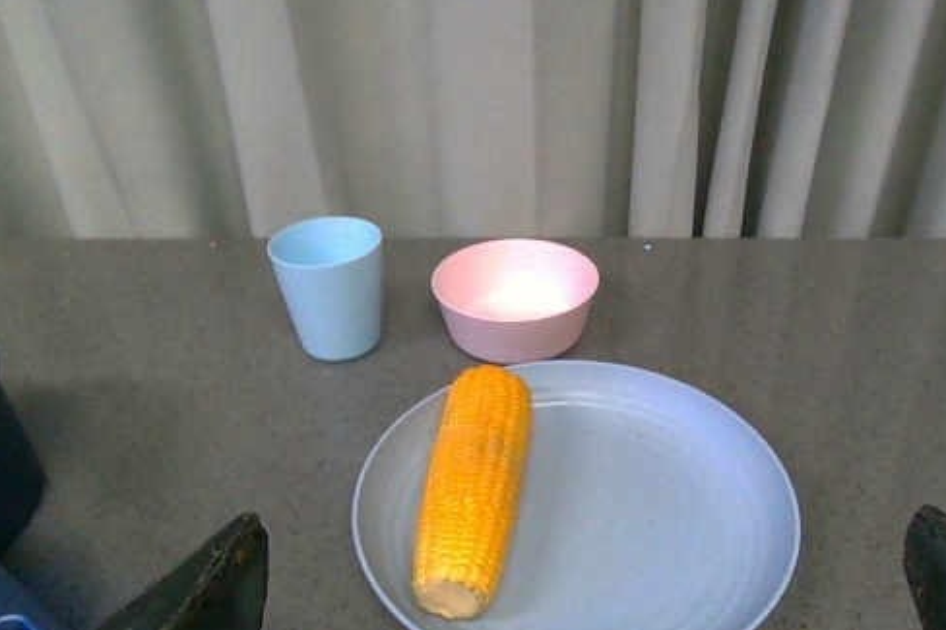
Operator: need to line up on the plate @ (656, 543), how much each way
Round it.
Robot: right by 0.06 m and down by 0.21 m
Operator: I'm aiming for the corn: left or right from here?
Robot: left
